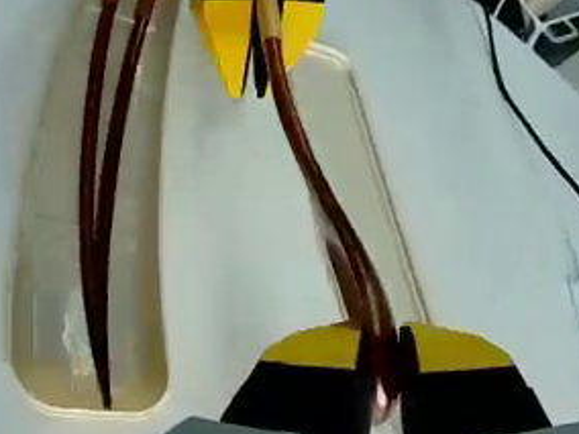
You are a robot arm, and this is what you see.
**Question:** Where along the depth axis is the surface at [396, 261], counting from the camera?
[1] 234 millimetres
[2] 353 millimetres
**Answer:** 1

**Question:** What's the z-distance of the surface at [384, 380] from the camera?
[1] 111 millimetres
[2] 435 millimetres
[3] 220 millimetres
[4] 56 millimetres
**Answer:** 1

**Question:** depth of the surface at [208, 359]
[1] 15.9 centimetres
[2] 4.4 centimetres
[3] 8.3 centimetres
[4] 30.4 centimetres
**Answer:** 1

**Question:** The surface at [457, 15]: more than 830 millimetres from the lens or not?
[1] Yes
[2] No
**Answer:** 2

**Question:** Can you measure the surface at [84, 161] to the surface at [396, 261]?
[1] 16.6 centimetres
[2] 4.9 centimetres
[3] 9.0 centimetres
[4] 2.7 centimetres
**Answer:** 1

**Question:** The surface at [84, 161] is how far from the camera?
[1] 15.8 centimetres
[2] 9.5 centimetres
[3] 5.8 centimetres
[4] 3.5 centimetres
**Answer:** 1

